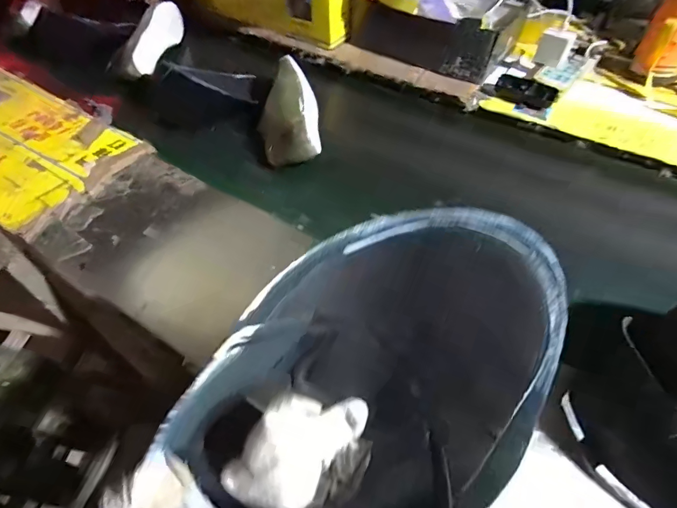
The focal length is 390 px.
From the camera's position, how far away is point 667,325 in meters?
0.401

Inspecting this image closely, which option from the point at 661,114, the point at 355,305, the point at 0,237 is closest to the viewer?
the point at 355,305

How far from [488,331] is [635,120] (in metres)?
0.704

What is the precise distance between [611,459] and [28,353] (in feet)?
2.444

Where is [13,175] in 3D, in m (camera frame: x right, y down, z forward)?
(-0.479, -0.116, 0.570)

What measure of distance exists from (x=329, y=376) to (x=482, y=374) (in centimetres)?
10.7

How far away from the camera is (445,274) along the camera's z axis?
0.250 m

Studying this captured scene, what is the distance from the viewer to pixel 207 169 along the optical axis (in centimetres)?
73.8

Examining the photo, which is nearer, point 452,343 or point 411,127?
point 452,343

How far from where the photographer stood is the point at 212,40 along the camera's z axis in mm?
1046

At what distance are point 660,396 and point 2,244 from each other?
2.288 ft

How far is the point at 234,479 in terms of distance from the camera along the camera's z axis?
0.279 m

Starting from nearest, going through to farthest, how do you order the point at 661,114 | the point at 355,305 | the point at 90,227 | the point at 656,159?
the point at 355,305 → the point at 90,227 → the point at 656,159 → the point at 661,114

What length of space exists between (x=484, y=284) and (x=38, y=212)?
22.87 inches

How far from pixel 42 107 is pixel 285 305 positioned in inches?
28.75

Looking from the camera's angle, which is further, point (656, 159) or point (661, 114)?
point (661, 114)

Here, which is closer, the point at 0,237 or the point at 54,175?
the point at 0,237

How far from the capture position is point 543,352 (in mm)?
246

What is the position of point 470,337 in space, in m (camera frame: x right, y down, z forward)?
(0.088, 0.056, 0.259)

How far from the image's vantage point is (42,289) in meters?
0.530

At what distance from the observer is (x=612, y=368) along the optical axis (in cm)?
36.1

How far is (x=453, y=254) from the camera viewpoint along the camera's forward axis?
0.800ft

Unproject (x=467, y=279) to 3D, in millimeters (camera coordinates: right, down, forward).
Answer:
(83, 16, 250)
